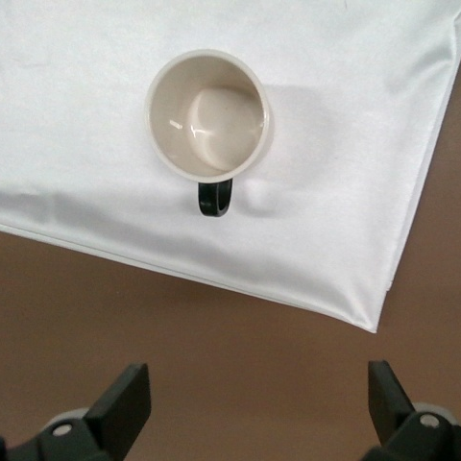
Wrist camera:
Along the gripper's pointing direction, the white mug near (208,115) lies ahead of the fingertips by 8.4 inches.
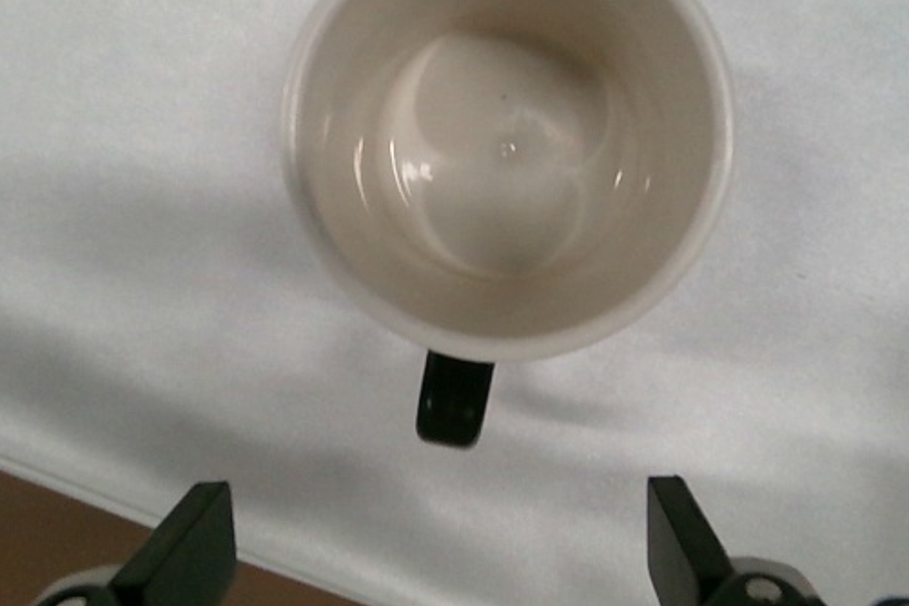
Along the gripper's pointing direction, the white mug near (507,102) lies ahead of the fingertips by 3.0 inches.
